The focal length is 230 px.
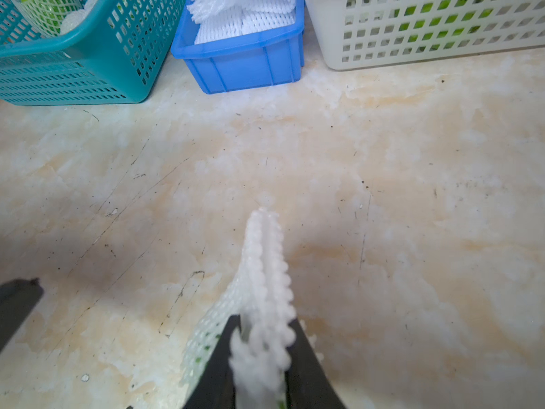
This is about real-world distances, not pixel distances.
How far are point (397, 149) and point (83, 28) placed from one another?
0.949ft

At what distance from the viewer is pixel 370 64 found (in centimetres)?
23.4

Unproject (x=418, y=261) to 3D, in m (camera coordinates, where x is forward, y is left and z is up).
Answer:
(0.175, -0.105, -0.039)

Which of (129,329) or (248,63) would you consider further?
(248,63)

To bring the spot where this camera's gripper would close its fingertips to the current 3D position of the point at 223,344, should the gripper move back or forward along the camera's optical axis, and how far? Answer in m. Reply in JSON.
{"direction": "back", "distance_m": 0.018}

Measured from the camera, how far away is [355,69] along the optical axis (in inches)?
9.75

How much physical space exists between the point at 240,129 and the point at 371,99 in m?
0.134

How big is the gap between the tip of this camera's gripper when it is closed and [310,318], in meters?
0.090

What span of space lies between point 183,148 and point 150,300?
152 millimetres

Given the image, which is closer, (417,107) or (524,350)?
(524,350)

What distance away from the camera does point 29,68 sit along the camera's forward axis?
240 mm

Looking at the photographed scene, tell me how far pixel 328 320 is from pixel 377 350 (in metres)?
0.034

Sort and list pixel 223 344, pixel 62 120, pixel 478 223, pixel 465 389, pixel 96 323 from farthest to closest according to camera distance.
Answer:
pixel 62 120, pixel 96 323, pixel 478 223, pixel 465 389, pixel 223 344

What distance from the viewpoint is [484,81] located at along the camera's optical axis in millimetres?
215

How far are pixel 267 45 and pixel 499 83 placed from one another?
20.6 cm

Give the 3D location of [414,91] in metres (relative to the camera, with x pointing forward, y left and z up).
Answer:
(0.225, -0.133, 0.100)

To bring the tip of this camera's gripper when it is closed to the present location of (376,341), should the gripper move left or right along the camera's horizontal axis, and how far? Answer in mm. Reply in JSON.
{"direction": "right", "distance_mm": 76}

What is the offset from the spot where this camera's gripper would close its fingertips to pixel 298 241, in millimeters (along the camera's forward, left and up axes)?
(100, -27, 21)

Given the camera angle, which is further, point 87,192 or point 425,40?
point 87,192

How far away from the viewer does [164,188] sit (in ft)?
0.792

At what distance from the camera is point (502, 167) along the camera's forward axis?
0.188 metres

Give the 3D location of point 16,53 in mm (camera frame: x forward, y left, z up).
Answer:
(199, 246, 134)

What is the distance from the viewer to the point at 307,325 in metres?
0.172

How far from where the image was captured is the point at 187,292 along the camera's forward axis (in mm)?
197

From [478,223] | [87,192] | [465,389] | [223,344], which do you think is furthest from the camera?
[87,192]

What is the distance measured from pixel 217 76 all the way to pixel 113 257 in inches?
8.30

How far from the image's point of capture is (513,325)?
0.154 meters
